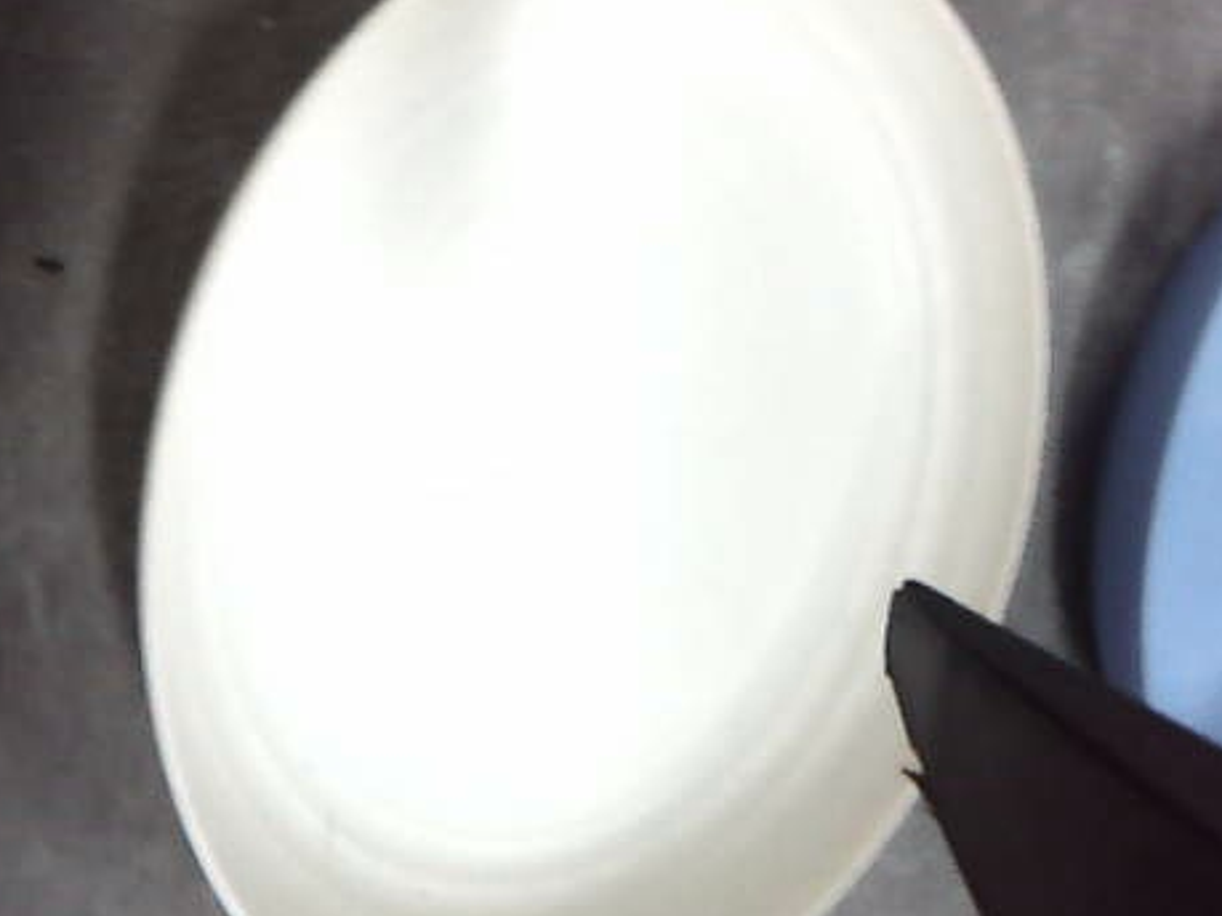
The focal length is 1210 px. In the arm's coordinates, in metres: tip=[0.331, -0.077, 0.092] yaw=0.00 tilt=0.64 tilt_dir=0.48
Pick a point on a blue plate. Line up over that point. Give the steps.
Blue plate: pixel (1210, 491)
Where the gripper would land: (219, 509)
Offset right in the image ≈ 0.311 m
Offset up in the image ≈ -0.036 m
Image right, in the arm's axes = (cos(yaw), sin(yaw)) = (cos(0.00), sin(0.00)) = (1.000, 0.000)
Image up, in the arm's axes = (-sin(yaw), cos(yaw)) = (0.000, 1.000)
Move = offset right · image right + offset up · image up = 0.311 · (1.000, 0.000) + (-0.036) · (0.000, 1.000) = (0.311, -0.036) m
Target = tip + move = (0.331, -0.077) + (0.311, -0.036) = (0.642, -0.113) m
Distance to move = √(0.311² + (-0.036)²) = 0.313 m
Lined up to begin with (within 0.02 m)? 0.313 ≥ 0.02, so no
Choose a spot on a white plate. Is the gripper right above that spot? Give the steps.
White plate: pixel (611, 411)
Where the gripper would land: (219, 509)
Offset right in the image ≈ 0.084 m
Offset up in the image ≈ 0.006 m
Image right, in the arm's axes = (cos(yaw), sin(yaw)) = (cos(0.00), sin(0.00)) = (1.000, 0.000)
Image up, in the arm's axes = (-sin(yaw), cos(yaw)) = (0.000, 1.000)
Move = offset right · image right + offset up · image up = 0.084 · (1.000, 0.000) + 0.006 · (0.000, 1.000) = (0.084, 0.006) m
Target = tip + move = (0.331, -0.077) + (0.084, 0.006) = (0.415, -0.071) m
Distance to move = √(0.084² + 0.006²) = 0.084 m
Lined up (within 0.02 m)? 0.084 ≥ 0.02, so no
